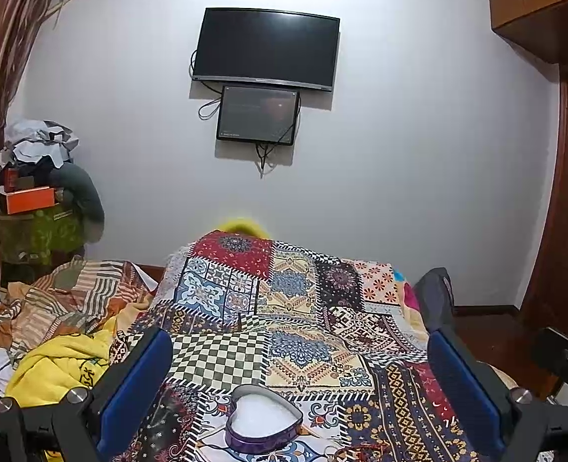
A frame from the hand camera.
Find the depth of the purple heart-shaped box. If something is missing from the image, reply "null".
0.34 metres
